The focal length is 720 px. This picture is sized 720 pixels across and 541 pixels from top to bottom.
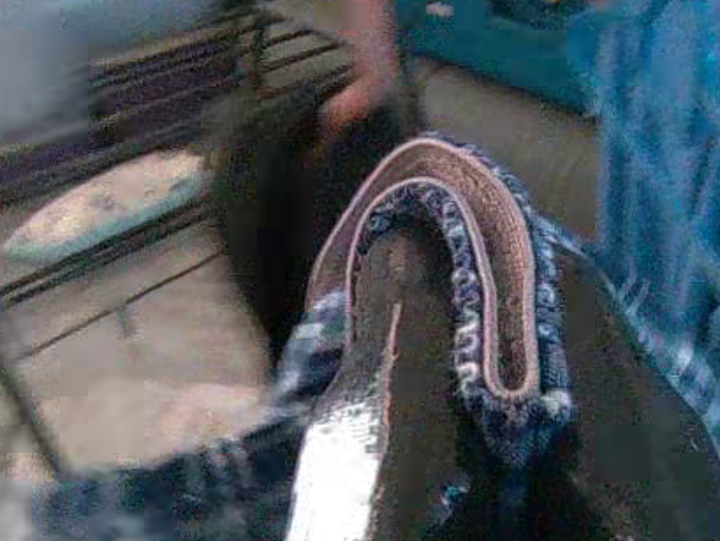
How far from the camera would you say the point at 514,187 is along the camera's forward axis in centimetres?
7.7

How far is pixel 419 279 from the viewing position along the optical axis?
74mm

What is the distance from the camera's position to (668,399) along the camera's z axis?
67 millimetres

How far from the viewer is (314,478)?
0.205 ft

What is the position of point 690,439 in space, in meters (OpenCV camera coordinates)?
(0.030, 0.016, 0.064)

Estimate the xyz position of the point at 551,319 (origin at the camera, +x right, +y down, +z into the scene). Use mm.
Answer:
(18, 5, 66)

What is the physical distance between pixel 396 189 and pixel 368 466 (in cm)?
4.1

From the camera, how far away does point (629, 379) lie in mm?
65

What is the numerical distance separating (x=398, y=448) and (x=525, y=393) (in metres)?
0.012

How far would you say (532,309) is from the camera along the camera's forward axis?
66mm

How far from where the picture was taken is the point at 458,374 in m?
0.064

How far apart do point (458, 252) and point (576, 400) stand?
0.066 ft

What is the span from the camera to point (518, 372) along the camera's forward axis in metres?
0.063

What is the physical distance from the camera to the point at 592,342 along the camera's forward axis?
67 millimetres

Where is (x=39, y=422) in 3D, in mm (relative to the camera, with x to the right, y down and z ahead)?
(-348, 164, 834)
